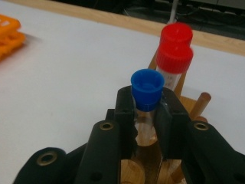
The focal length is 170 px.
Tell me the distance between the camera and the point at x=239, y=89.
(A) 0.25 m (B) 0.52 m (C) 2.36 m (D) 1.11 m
A
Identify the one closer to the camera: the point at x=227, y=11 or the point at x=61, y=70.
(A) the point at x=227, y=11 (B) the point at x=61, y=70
B
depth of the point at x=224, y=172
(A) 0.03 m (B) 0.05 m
B
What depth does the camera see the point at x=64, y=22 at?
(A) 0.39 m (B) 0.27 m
A
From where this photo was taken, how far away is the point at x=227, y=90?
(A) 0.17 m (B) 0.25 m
B
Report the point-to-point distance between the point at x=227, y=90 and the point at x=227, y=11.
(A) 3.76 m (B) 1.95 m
B
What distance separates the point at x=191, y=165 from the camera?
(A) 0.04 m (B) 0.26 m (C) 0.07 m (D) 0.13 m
C
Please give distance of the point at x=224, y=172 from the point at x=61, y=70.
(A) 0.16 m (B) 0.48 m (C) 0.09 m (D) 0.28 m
D
